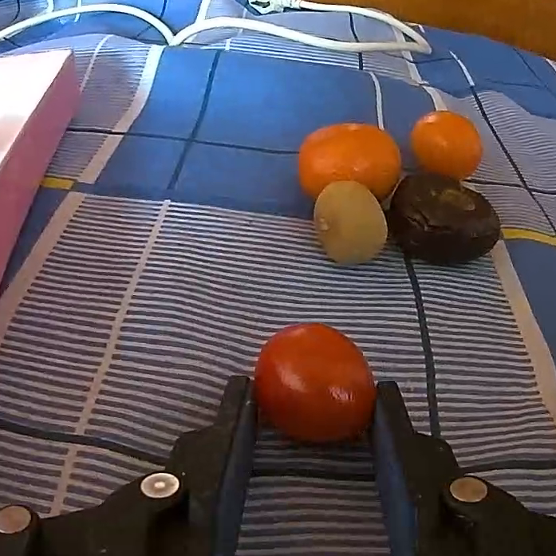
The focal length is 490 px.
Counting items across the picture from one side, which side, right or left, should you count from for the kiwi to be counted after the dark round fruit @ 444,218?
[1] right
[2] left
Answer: 1
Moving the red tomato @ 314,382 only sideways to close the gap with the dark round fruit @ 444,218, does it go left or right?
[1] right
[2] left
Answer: 1
